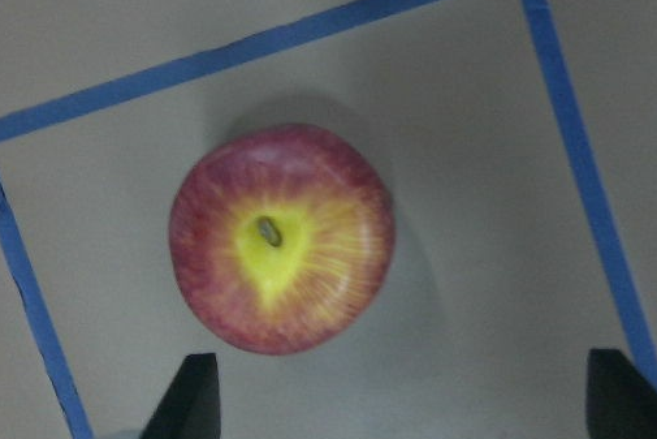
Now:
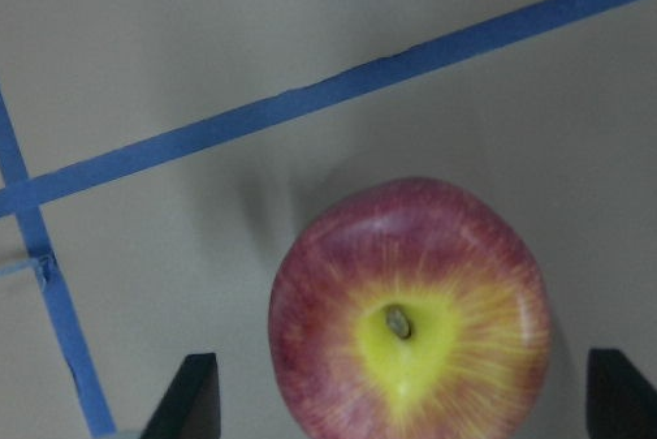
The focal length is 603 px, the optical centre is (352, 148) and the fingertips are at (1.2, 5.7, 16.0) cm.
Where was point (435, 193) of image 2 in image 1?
[301, 132]
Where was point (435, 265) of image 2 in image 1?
[293, 185]
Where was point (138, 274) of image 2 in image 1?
[74, 205]
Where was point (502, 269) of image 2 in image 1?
[345, 189]
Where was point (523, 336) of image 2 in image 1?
[360, 240]
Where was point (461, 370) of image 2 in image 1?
[312, 266]
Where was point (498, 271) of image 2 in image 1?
[341, 190]
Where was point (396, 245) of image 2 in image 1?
[264, 170]
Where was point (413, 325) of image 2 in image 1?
[281, 235]
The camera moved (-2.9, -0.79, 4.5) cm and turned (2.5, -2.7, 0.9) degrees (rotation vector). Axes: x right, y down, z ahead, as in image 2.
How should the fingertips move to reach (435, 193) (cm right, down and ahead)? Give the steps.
Match in image 1: (301, 132)
Lens distortion: small
Corrected for the turn = (301, 132) rotated by (-2.5, 2.7, -0.9) degrees = (329, 159)
Shift in x = 329 − 435 = -106 px
Pixels from centre = 329 − 352 = -23 px
Depth = (focal length × move right − pixels from centre × move ahead) ÷ shift = (603 × (-2.9) − (-23) × 4.5) ÷ (-106) = (-1748.7 − (-103.5)) ÷ (-106) = -1645.2 ÷ (-106) = 15.5 cm
Right of the camera = (x − centre x) × depth ÷ focal length = (435 − 352) × 15.5 ÷ 603 = 2.1 cm
Down from the camera = (y − centre y) × depth ÷ focal length = (193 − 148) × 15.5 ÷ 603 = 1.2 cm
From the fingertips = (right, down, depth) − fingertips = (2.1, 1.2, 15.5) − (1.2, 5.7, 16.0) = (0.9, -4.5, -0.5) cm
Between the fingers? no
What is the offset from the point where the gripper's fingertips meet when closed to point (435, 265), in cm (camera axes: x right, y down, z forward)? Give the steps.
Match in image 1: (293, 185)
Lens distortion: small
Corrected for the turn = (293, 185) rotated by (-2.5, 2.7, -0.9) degrees = (322, 212)
Shift in x = 322 − 435 = -113 px
Pixels from centre = 322 − 352 = -30 px
Depth = (focal length × move right − pixels from centre × move ahead) ÷ shift = (603 × (-2.9) − (-30) × 4.5) ÷ (-113) = (-1748.7 − (-135)) ÷ (-113) = -1613.7 ÷ (-113) = 14.3 cm
Right of the camera = (x − centre x) × depth ÷ focal length = (435 − 352) × 14.3 ÷ 603 = 2.0 cm
Down from the camera = (y − centre y) × depth ÷ focal length = (265 − 148) × 14.3 ÷ 603 = 2.8 cm
From the fingertips = (right, down, depth) − fingertips = (2.0, 2.8, 14.3) − (1.2, 5.7, 16.0) = (0.8, -2.9, -1.7) cm
Between the fingers? no
